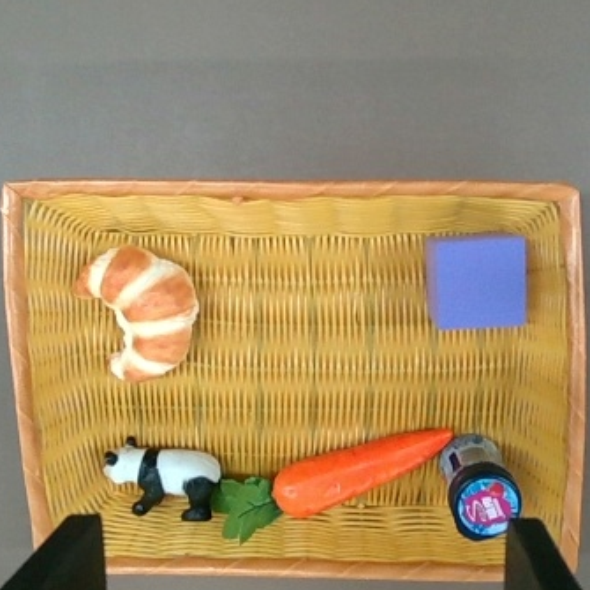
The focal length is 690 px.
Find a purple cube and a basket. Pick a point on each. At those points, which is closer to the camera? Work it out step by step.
Purple cube: at (476, 273), depth ≈ 46.0 cm
Basket: at (319, 354), depth ≈ 53.3 cm
Compare the depths: 46.0 < 53.3
Closer to the camera: purple cube
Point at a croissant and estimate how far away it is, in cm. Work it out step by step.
Pixel: (148, 291)
Edge pixels: (115, 249), (171, 368)
Span in pixels = √((171 − 115)² + (368 − 249)²) = 132 px
True span ≈ 9.5 cm
Depth = focal length × true span ÷ span in pixels = 690 × 9.5 ÷ 132 = 49.7 cm
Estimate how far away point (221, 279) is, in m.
0.527
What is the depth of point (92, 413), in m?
0.533
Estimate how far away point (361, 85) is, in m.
0.515
